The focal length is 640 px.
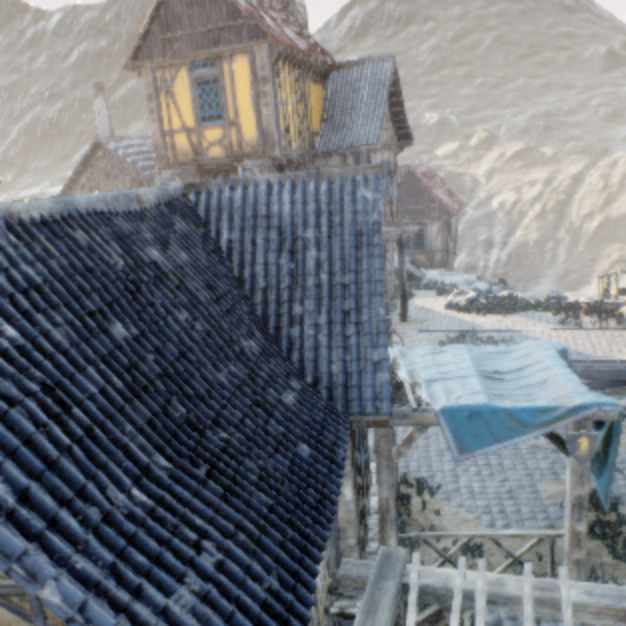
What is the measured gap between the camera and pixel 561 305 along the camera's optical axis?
1045 inches

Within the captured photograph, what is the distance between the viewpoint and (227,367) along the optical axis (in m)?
7.00

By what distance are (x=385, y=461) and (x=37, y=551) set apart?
6.68 metres

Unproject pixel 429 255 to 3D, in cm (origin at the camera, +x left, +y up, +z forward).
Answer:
(-690, 333, 3919)

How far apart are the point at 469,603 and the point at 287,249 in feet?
18.5

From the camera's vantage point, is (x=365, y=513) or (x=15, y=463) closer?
(x=15, y=463)

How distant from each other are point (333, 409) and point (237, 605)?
14.2 ft

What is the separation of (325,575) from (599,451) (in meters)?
4.53

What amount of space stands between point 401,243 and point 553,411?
17.9 meters

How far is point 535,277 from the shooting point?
202 feet

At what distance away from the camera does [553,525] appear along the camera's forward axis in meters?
11.3

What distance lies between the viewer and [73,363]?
4.77m

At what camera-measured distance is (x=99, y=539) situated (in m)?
3.62

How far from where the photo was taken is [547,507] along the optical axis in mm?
11939

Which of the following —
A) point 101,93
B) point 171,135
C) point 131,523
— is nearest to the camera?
point 131,523

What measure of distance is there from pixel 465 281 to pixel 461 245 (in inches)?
1397

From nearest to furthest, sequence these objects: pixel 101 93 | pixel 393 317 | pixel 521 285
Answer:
pixel 393 317
pixel 101 93
pixel 521 285

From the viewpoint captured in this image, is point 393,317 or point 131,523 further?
point 393,317

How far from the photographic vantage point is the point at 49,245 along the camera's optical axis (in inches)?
223

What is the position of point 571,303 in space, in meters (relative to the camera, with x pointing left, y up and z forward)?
(-10.46, 0.30, 26.58)

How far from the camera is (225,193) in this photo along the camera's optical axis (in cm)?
1013

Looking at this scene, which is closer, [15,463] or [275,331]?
[15,463]

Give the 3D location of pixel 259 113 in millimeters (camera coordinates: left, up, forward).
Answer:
(1612, 5749, 19262)
